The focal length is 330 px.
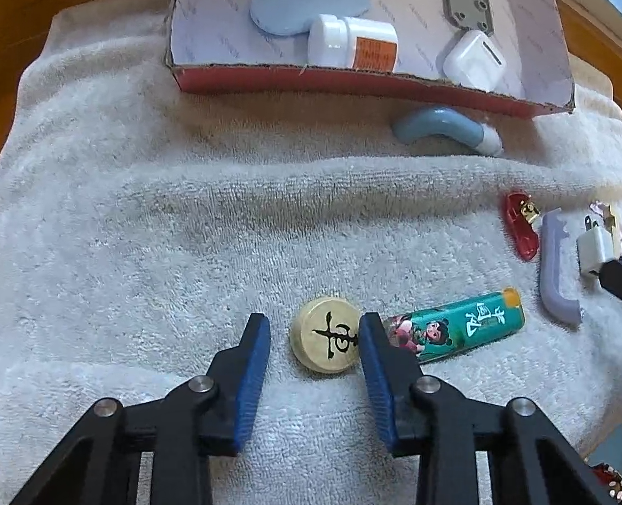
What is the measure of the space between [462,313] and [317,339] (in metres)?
0.070

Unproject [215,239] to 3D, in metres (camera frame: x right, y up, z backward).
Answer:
(-0.042, 0.006, -0.139)

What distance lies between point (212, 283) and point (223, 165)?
55mm

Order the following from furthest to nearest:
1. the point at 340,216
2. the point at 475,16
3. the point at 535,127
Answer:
1. the point at 535,127
2. the point at 475,16
3. the point at 340,216

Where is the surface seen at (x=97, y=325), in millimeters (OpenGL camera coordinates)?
(-94, -33, -120)

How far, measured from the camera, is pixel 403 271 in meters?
0.153

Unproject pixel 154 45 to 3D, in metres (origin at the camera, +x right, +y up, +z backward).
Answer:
(-0.106, 0.138, -0.170)

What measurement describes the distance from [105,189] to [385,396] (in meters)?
0.151

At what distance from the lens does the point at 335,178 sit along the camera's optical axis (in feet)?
0.473

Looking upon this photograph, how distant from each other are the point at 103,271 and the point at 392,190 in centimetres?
14.0

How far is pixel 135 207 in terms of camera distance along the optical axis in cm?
13.5

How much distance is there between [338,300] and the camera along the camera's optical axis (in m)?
0.132

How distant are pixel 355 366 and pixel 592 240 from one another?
0.195m

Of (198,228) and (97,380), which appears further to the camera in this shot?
(198,228)

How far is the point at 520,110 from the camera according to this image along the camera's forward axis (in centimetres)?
19.2

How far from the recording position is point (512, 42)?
0.207 m

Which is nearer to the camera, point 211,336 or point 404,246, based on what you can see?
point 211,336

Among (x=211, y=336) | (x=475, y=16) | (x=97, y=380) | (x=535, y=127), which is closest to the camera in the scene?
(x=97, y=380)

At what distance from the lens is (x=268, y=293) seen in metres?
0.138

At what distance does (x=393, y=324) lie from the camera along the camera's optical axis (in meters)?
0.136

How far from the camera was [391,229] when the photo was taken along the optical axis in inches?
6.25

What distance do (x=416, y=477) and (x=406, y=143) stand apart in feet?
0.549

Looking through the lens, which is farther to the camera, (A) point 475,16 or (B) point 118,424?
(A) point 475,16
